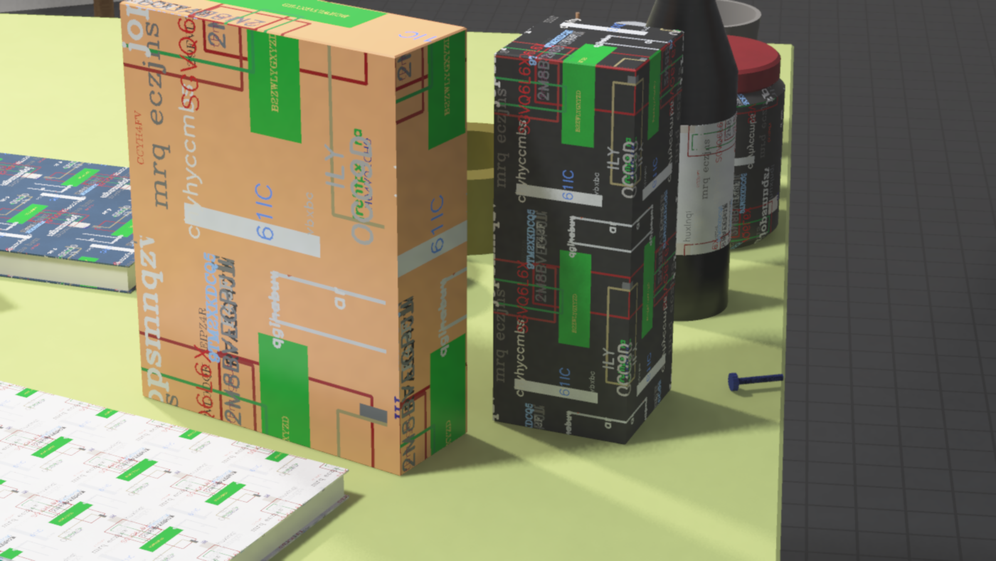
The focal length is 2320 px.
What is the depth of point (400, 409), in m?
1.11
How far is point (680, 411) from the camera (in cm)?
119.1
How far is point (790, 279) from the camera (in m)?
3.03
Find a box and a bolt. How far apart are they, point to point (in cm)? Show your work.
Box: pixel (585, 225), depth ~ 112.0 cm
Bolt: pixel (749, 380), depth ~ 121.3 cm
Gap across the image ~ 11.9 cm
Depth gap = 121.3 - 112.0 = 9.3 cm
Total distance = sqrt(gap across the image**2 + depth gap**2) = sqrt(11.9**2 + 9.3**2) = 15.1 cm
